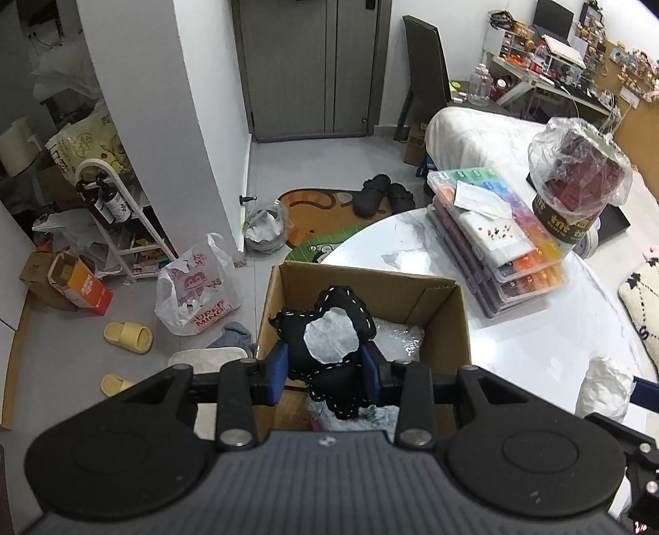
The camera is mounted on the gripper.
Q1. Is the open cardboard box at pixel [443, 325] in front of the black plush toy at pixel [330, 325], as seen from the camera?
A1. no

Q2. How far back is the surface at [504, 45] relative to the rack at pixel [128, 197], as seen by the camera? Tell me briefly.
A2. 31.5cm farther.

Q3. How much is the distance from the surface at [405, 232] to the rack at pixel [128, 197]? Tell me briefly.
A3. Straight line: 85.1cm.

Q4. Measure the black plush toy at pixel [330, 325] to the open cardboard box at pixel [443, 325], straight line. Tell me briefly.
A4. Close to 14.8cm.

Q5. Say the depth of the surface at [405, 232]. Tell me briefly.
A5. 40.8cm.

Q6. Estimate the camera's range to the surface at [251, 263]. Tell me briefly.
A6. It's 123.7cm away.

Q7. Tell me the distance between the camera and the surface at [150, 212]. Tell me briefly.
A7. Approximately 93.6cm.

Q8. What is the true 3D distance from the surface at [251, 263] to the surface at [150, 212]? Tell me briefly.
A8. About 46.4cm, straight-line.

